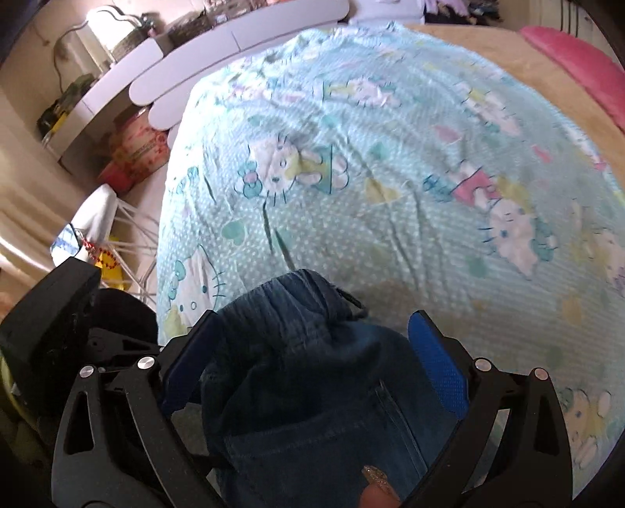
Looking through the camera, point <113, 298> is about 24.6 cm away.
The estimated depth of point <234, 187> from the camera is 22.2 cm.
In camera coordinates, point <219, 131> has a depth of 28.8 cm.
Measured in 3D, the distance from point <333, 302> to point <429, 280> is 7.7 cm.
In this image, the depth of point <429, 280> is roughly 14.9 cm.
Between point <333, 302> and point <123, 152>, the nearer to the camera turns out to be point <333, 302>.
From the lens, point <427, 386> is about 10.3 cm away.
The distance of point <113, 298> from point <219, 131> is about 28.1 cm.
